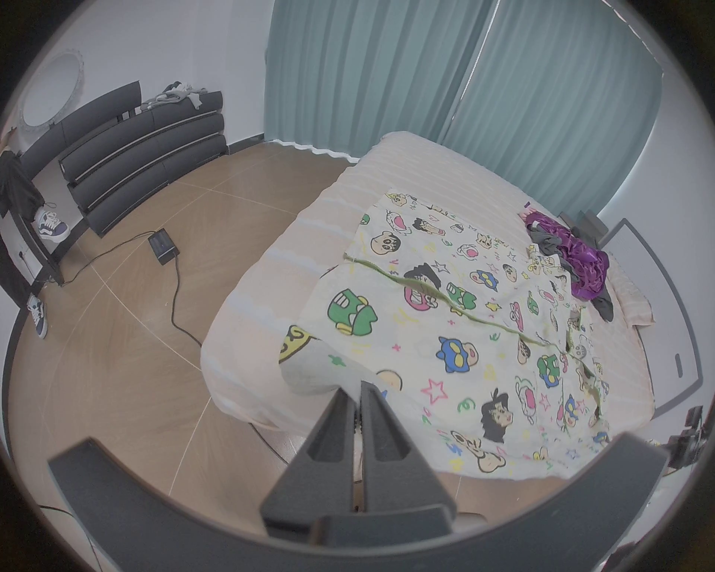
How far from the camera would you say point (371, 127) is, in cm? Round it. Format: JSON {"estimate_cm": 133}
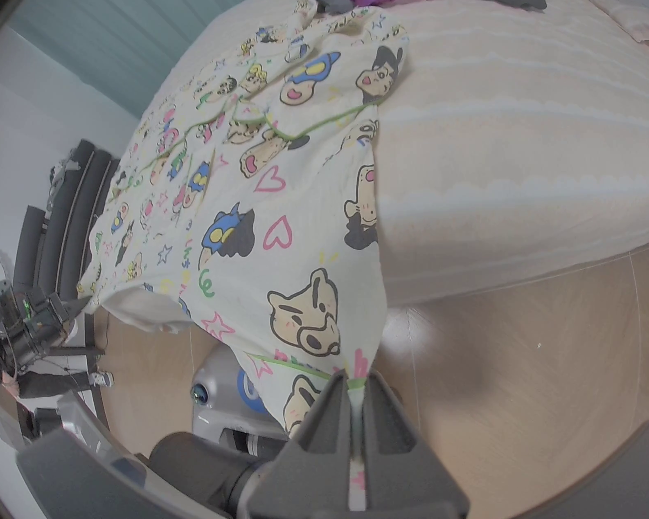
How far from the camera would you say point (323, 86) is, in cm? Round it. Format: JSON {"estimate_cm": 13}
